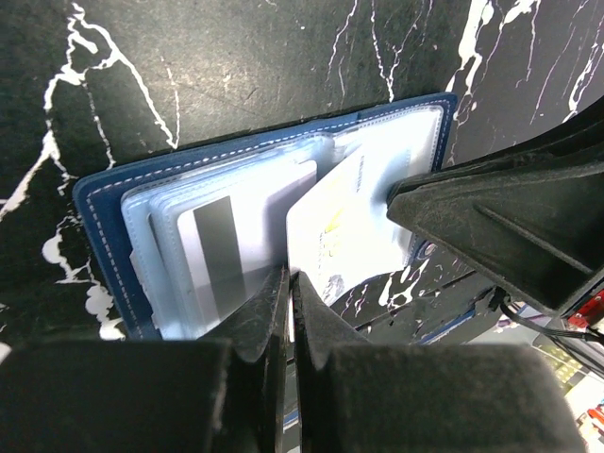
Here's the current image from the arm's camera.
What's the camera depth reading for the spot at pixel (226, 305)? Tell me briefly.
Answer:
Depth: 0.14m.
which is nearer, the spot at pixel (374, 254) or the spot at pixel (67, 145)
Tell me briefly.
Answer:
The spot at pixel (67, 145), I think.
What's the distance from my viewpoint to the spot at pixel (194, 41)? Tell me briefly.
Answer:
Close to 0.10m.
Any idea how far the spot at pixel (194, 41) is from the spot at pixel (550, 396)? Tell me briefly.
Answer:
That's roughly 0.11m.
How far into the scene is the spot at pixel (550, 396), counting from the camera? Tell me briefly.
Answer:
Close to 0.03m.
